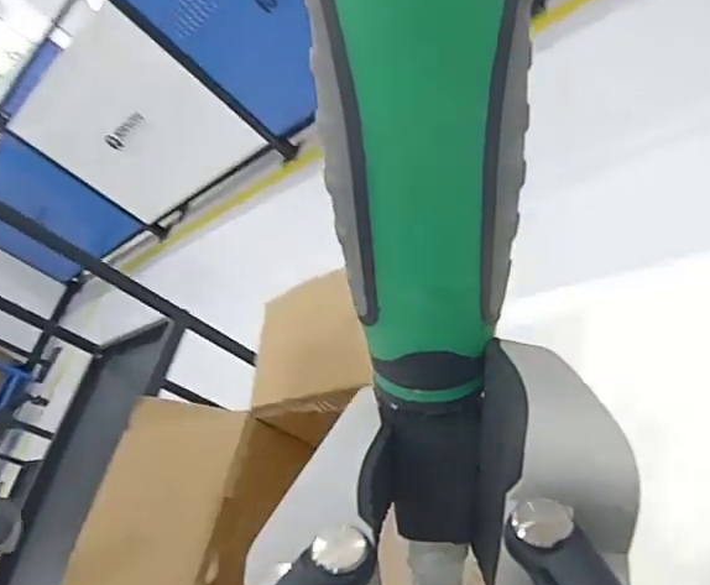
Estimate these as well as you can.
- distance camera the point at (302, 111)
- approximately 3147 millimeters
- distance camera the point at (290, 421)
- approximately 599 millimeters
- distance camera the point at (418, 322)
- approximately 94 millimeters
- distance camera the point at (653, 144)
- approximately 1541 millimeters
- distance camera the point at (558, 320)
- approximately 594 millimeters
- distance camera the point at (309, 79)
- approximately 2988 millimeters
